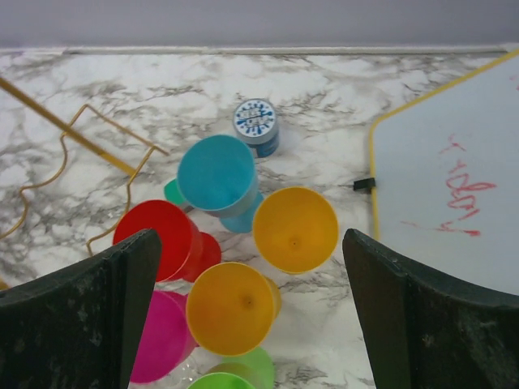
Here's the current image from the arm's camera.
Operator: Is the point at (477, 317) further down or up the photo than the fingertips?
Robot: In the photo, the point at (477, 317) appears further down.
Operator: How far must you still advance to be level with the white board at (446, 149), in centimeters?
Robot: Close to 19.8 centimeters.
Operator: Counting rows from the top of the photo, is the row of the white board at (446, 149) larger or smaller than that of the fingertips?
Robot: The row number is smaller for the white board at (446, 149).
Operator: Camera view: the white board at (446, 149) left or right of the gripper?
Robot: Looks like right.
